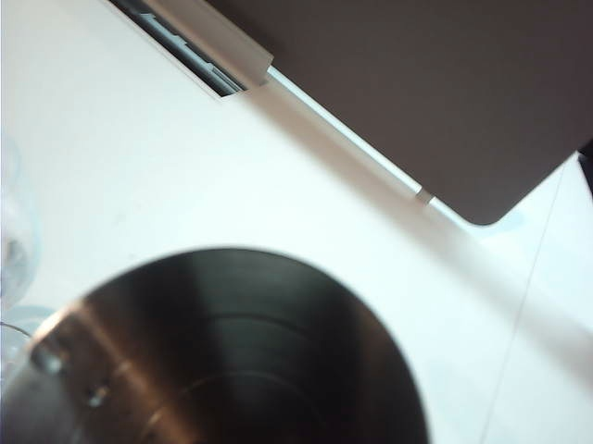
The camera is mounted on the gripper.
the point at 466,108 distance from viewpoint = 553 mm
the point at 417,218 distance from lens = 628 mm
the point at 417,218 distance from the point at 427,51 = 231 mm
